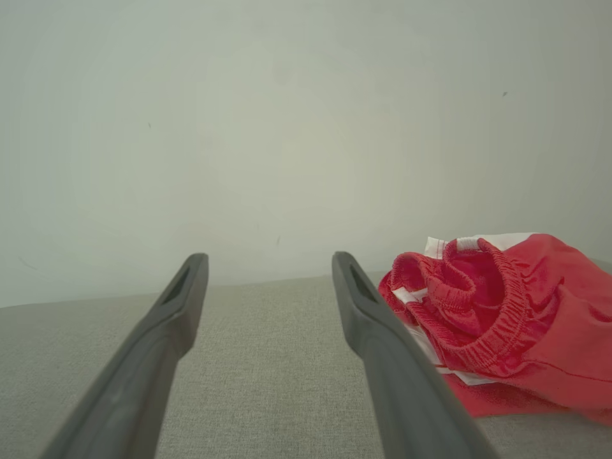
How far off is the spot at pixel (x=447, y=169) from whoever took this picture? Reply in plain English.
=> The picture puts the spot at pixel (x=447, y=169) at a depth of 0.497 metres.
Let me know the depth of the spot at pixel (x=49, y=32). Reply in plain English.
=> From the lens, the spot at pixel (x=49, y=32) is about 0.435 metres away.
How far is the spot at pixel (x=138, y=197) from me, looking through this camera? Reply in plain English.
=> The range from the camera to the spot at pixel (x=138, y=197) is 0.530 metres.
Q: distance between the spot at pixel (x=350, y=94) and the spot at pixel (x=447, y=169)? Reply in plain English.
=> The 3D distance between the spot at pixel (x=350, y=94) and the spot at pixel (x=447, y=169) comes to 0.188 metres.
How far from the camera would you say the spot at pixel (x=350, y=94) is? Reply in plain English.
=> The spot at pixel (x=350, y=94) appears at a camera distance of 0.461 metres.
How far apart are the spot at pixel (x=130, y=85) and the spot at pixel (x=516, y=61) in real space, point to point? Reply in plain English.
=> The distance of the spot at pixel (x=130, y=85) from the spot at pixel (x=516, y=61) is about 0.565 metres.
